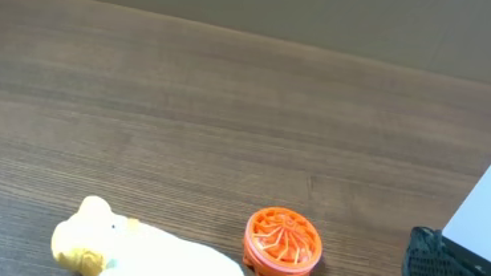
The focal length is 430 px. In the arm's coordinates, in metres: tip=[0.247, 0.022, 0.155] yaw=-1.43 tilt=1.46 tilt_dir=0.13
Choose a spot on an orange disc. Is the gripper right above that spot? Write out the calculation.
Orange disc: pixel (283, 246)
Where the gripper would land: below the image
Gap right in the image ≈ 0.080 m
Gap up in the image ≈ 0.124 m
Image right, in the arm's axes = (cos(yaw), sin(yaw)) = (cos(-1.43), sin(-1.43)) = (0.140, -0.990)
Image up, in the arm's axes = (-sin(yaw), cos(yaw)) = (0.990, 0.140)
Move = gap right × image right + gap up × image up = 0.080 × (0.140, -0.990) + 0.124 × (0.990, 0.140) = (0.134, -0.062) m
Goal = tip + move = (0.247, 0.022) + (0.134, -0.062) = (0.381, -0.040) m
Distance to move = √(0.134² + (-0.062)²) = 0.148 m
Lined up (within 0.02 m)? 0.148 ≥ 0.02, so no
